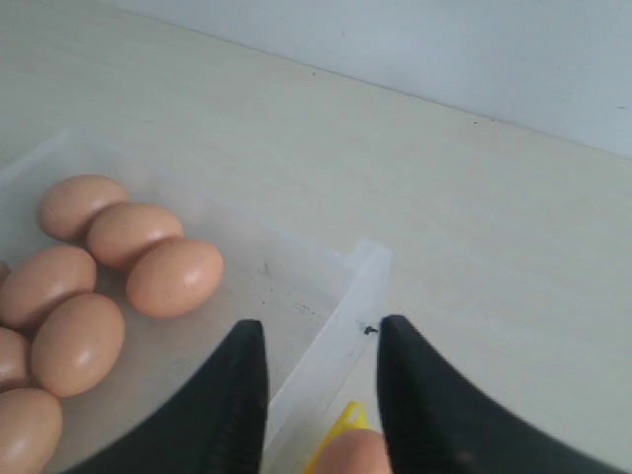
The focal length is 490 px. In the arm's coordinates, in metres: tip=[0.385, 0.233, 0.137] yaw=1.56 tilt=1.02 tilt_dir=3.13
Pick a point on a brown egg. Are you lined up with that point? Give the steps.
Brown egg: at (176, 276)
Spot straight below the gripper: (312, 457)
Gap right in the image ≈ -0.078 m
Gap up in the image ≈ 0.096 m
Image right, in the arm's axes = (cos(yaw), sin(yaw)) = (cos(1.56), sin(1.56)) = (0.011, 1.000)
Image up, in the arm's axes = (-sin(yaw), cos(yaw)) = (-1.000, 0.011)
Move = gap right · image right + gap up · image up = -0.078 · (0.011, 1.000) + 0.096 · (-1.000, 0.011) = (-0.097, -0.077) m
Target = tip + move = (0.385, 0.233) + (-0.097, -0.077) = (0.288, 0.156) m
Distance to move = √((-0.097)² + (-0.077)²) = 0.124 m
Lined up (within 0.02 m)? 0.124 ≥ 0.02, so no
